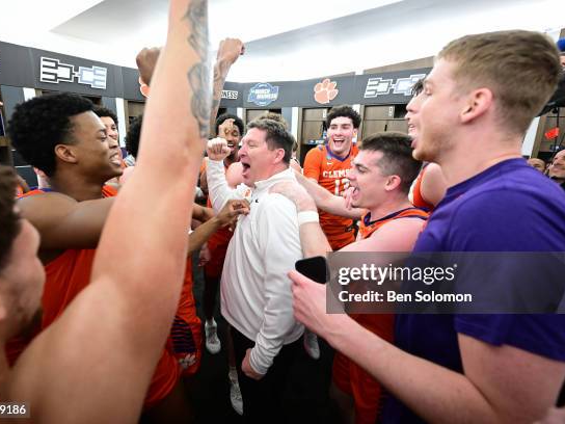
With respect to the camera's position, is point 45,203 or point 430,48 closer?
point 45,203

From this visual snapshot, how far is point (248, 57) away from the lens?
324 inches

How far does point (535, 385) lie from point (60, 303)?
4.82 ft

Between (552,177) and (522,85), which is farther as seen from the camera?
(552,177)

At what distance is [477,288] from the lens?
67cm

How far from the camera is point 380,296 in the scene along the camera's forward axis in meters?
1.18

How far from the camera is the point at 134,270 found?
0.49m

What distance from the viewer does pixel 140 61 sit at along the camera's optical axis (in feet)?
2.86

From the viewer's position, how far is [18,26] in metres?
5.46

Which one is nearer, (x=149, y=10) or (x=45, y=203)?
(x=45, y=203)

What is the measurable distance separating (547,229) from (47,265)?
1516 mm

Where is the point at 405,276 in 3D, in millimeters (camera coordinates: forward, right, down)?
(1001, 412, 219)

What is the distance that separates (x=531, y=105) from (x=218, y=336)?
9.18ft

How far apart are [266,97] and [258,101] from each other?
0.31 m

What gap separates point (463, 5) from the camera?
16.5 feet

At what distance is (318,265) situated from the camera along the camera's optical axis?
1045 millimetres

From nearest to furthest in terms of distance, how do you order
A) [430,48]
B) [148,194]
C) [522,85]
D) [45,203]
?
[148,194], [522,85], [45,203], [430,48]

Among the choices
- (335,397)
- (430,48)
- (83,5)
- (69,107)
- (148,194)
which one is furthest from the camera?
(430,48)

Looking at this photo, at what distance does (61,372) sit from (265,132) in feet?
5.64

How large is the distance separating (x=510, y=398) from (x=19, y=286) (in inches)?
39.1

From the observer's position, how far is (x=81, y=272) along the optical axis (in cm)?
112

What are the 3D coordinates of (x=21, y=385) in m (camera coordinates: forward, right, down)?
(0.51, -0.48, 0.32)

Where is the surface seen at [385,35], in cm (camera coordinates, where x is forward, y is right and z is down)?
(650, 225, -387)
